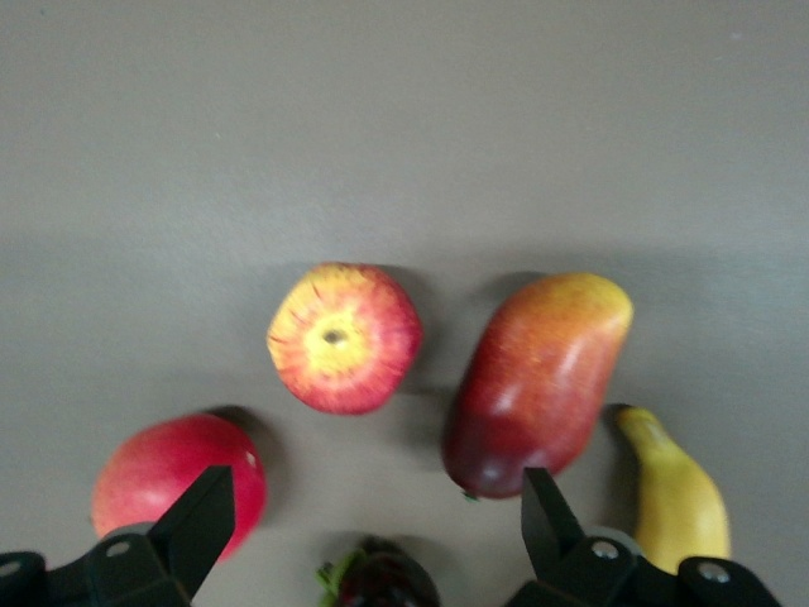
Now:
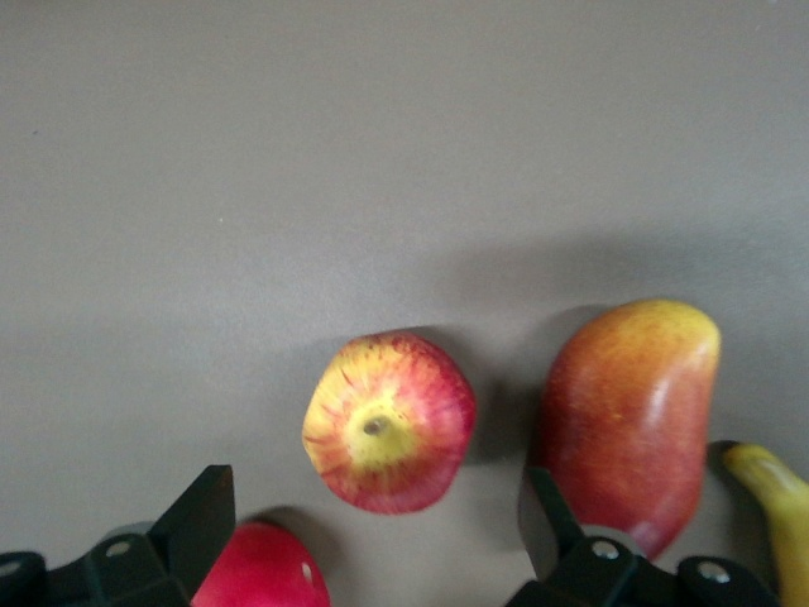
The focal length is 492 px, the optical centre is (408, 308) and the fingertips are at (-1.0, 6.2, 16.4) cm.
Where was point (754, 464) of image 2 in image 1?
[639, 424]
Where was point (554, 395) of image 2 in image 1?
[488, 337]
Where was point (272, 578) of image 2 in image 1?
[218, 458]
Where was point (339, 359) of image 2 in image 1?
[311, 275]
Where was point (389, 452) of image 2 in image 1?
[341, 360]
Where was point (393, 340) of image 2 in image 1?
[360, 268]
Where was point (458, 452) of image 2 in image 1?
[401, 369]
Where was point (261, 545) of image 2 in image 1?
[211, 432]
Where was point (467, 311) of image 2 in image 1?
[428, 258]
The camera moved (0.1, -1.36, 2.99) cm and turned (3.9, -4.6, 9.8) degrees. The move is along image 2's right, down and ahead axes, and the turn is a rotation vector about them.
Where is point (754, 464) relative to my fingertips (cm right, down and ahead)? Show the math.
Match in image 1: (639, 424)
Lens distortion: small
Corrected for the turn = (639, 424) rotated by (-3.9, 4.6, -9.8) degrees = (714, 418)
Disparity in y = 418 - 464 = -46 px
Pixels from centre = 418 - 308 = 110 px
Depth = (focal length × move down - pixels from centre × move ahead) / disparity = (492 × (-1.36) - 110 × 2.99) / (-46) = (-669.12 - 328.9) / (-46) = -998.02 / (-46) = 21.7 cm
Right of the camera ≈ 15.4 cm
Down from the camera ≈ 7.0 cm
Offset = (right, down, depth) - fingertips = (15.4, 7.0, 21.7) - (-1.0, 6.2, 16.4) = (16.4, 0.8, 5.3) cm
Between the fingers? no
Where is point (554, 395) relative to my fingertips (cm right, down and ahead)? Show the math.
Match in image 1: (488, 337)
Lens distortion: small
Corrected for the turn = (488, 337) rotated by (-3.9, 4.6, -9.8) degrees = (536, 354)
Disparity in y = 354 - 395 = -41 px
Pixels from centre = 354 - 308 = 46 px
Depth = (focal length × move down - pixels from centre × move ahead) / disparity = (492 × (-1.36) - 46 × 2.99) / (-41) = (-669.12 - 137.54) / (-41) = -806.66 / (-41) = 19.7 cm
Right of the camera = (x - centre x) × depth / focal length = (554 - 408) × 19.7 / 492 = 5.8 cm
Down from the camera = (y - centre y) × depth / focal length = (395 - 308) × 19.7 / 492 = 3.5 cm
Offset = (right, down, depth) - fingertips = (5.8, 3.5, 19.7) - (-1.0, 6.2, 16.4) = (6.8, -2.7, 3.3) cm
Between the fingers? no
